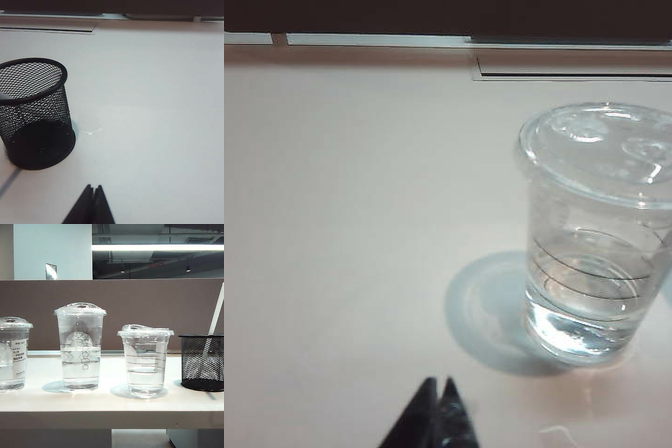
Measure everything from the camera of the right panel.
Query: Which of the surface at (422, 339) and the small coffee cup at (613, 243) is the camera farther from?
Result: surface at (422, 339)
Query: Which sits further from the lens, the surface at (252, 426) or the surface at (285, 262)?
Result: surface at (285, 262)
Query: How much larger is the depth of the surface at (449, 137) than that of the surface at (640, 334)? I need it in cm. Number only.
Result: 20.9
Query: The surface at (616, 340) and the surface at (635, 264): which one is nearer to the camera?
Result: surface at (635, 264)
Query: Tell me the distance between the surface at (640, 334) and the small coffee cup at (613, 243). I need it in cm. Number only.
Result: 10.9
